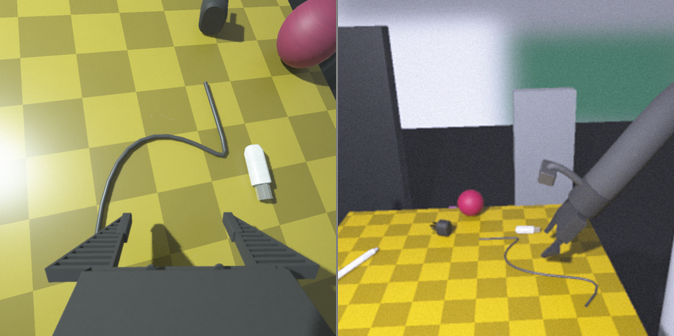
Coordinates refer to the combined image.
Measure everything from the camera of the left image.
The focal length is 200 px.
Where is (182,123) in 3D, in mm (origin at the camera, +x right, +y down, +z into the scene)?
(16, -48, 210)

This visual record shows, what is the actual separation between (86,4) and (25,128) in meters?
0.17

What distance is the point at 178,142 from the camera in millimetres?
204

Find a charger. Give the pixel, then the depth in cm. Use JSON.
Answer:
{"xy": [212, 16], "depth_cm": 22.3}

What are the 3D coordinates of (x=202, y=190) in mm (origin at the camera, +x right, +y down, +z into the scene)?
(34, 22, 194)

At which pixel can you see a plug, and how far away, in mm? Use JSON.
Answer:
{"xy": [258, 171], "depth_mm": 191}

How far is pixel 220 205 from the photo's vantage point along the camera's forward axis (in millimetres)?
192

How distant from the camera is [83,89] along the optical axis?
0.21 meters

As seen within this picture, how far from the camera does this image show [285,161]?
21.4 centimetres

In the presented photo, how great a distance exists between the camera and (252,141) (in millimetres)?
215

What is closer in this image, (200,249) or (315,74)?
(200,249)

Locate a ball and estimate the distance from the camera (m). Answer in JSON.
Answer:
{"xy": [308, 34], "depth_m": 0.199}

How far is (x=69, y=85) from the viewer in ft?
0.67

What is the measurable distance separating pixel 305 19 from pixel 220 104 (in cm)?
11.4

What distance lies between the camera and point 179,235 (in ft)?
0.59

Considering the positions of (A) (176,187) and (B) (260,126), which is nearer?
(A) (176,187)

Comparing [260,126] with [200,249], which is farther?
[260,126]

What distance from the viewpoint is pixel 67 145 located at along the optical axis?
188 mm

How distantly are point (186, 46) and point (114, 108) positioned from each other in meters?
0.12

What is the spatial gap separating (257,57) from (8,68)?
0.28 m
